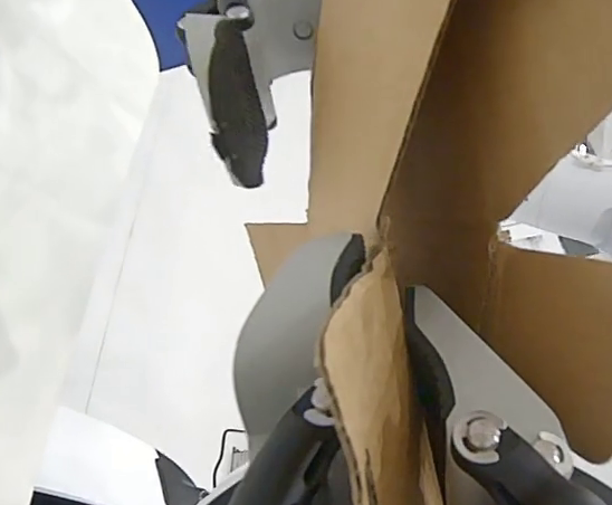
Find the depth of the point at column 522, row 482. Use a full sentence.
The distance from the camera to the point at column 522, row 482 comes out to 2.8 inches.
Find the depth of the point at column 162, row 210. Use a full sentence.
The distance from the camera to the point at column 162, row 210 comes out to 76.5 inches.
Find the depth of the point at column 72, row 206. Use a full sentence.
The distance from the camera to the point at column 72, row 206 comes out to 16.9 inches.
Find the depth of the point at column 99, row 391. Use a full sentence.
The distance from the camera to the point at column 99, row 391 comes out to 56.6 inches.
Find the depth of the point at column 594, row 190. Use a full sentence.
The distance from the camera to the point at column 594, row 190 comes out to 19.7 inches.
Find the depth of the point at column 219, row 381. Use a full sentence.
The distance from the camera to the point at column 219, row 381 comes out to 79.2 inches.
What's the camera depth reading for the point at column 544, row 224? Use a full sentence.
The point at column 544, row 224 sits 21.6 inches from the camera.
